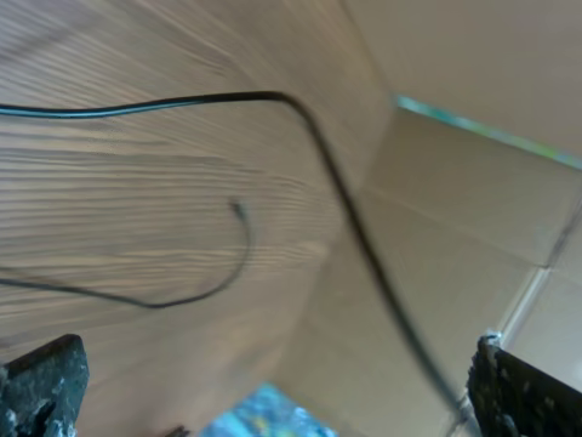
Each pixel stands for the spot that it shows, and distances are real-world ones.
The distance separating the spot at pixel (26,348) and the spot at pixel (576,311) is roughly 0.953 m.
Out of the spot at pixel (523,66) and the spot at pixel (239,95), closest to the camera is the spot at pixel (239,95).
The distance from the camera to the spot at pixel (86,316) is 0.385 m.
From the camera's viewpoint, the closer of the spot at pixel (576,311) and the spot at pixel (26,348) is the spot at pixel (26,348).
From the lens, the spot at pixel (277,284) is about 0.803 m away.
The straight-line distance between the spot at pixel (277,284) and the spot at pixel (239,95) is 0.455 m.
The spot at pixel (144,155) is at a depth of 0.361 m.
